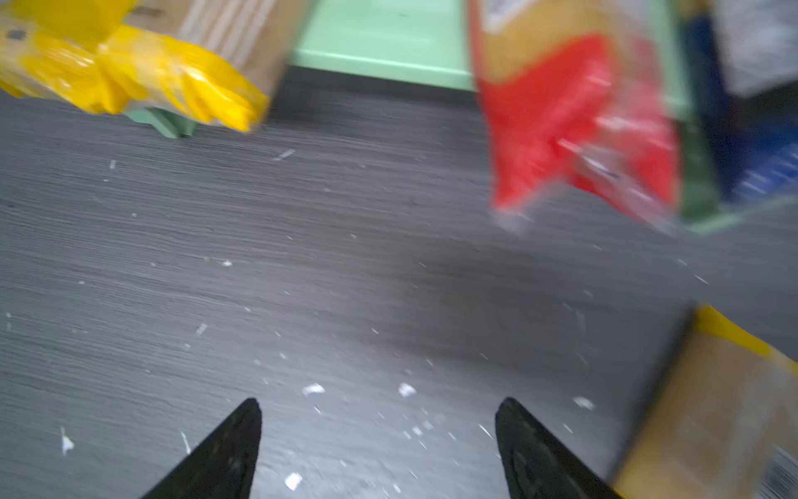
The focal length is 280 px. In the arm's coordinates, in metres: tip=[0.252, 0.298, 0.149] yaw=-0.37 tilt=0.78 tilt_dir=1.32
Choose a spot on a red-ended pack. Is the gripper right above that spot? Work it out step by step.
Red-ended pack: pixel (566, 75)
Spot straight below the gripper: (398, 373)
Offset right in the picture: about 0.069 m
Offset up in the picture: about 0.104 m
Picture right, in the arm's axes = (cos(yaw), sin(yaw)) = (cos(-0.37), sin(-0.37)) = (0.932, -0.362)
Picture up, in the arm's axes = (-sin(yaw), cos(yaw)) = (0.362, 0.932)
Move = offset right * picture right + offset up * picture up = 0.069 * (0.932, -0.362) + 0.104 * (0.362, 0.932) = (0.102, 0.072) m
New position = tip + move = (0.252, 0.298) + (0.102, 0.072) = (0.354, 0.370) m
Distance to move = sqrt(0.102^2 + 0.072^2) = 0.125 m
Lined up (within 0.02 m)? 0.125 >= 0.02, so no
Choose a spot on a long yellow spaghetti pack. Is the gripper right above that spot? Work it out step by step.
Long yellow spaghetti pack: pixel (195, 58)
Spot straight below the gripper: (398, 373)
Offset right in the picture: about -0.075 m
Offset up in the picture: about 0.131 m
Picture right, in the arm's axes = (cos(yaw), sin(yaw)) = (cos(-0.37), sin(-0.37)) = (0.932, -0.362)
Picture up, in the arm's axes = (-sin(yaw), cos(yaw)) = (0.362, 0.932)
Move = offset right * picture right + offset up * picture up = -0.075 * (0.932, -0.362) + 0.131 * (0.362, 0.932) = (-0.022, 0.149) m
New position = tip + move = (0.252, 0.298) + (-0.022, 0.149) = (0.230, 0.447) m
Distance to move = sqrt((-0.022)^2 + 0.149^2) = 0.151 m
Lined up (within 0.02 m)? 0.151 >= 0.02, so no
